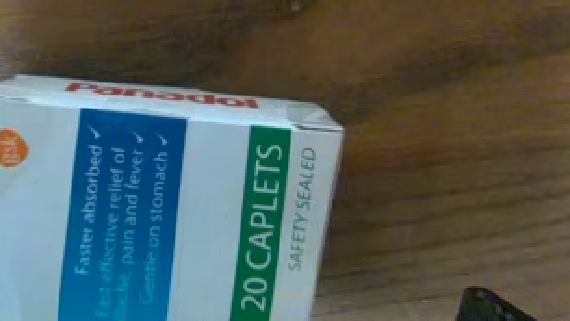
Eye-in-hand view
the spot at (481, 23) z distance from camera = 11 cm
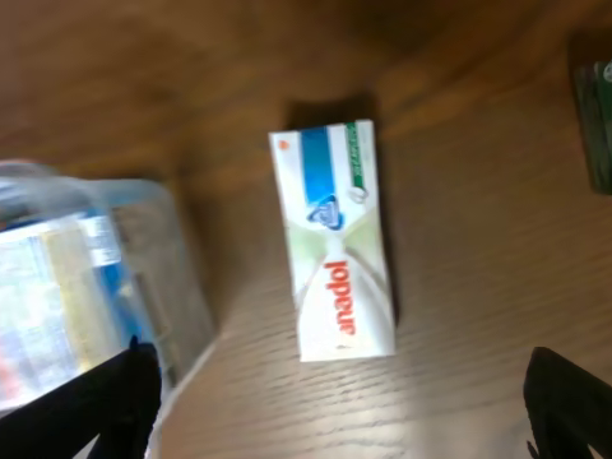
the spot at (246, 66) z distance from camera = 23 cm
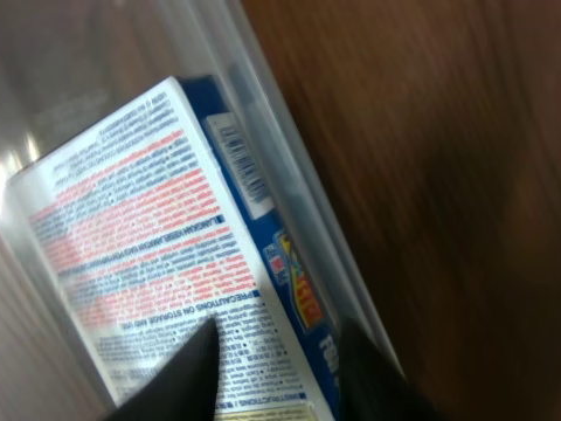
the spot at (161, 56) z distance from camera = 19 cm
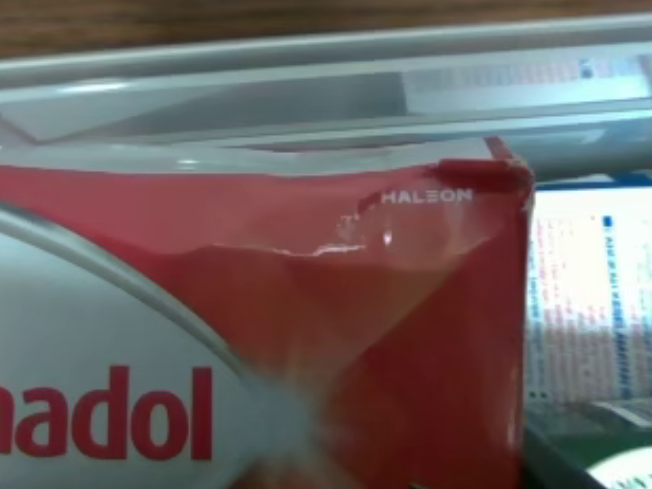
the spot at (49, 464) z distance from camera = 7 cm
